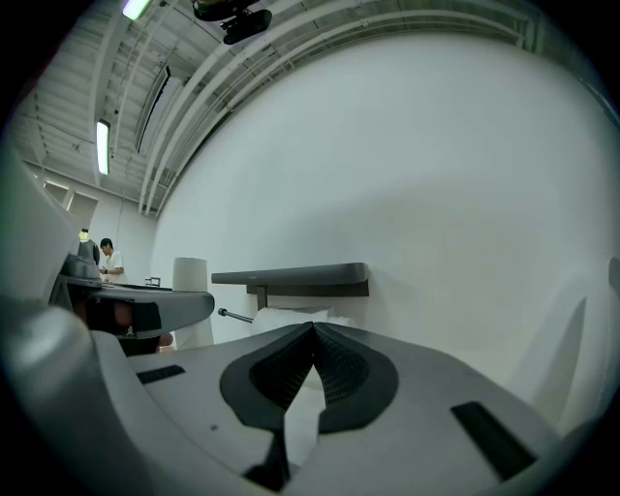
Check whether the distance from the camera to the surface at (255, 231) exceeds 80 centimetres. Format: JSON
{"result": false}
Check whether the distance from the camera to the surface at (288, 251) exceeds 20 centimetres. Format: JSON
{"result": true}
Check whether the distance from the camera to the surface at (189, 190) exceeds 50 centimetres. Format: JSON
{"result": true}
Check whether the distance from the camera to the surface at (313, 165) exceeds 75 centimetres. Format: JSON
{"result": false}
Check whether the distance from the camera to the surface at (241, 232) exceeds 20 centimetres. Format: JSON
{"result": true}
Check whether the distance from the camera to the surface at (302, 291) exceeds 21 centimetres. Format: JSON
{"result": true}
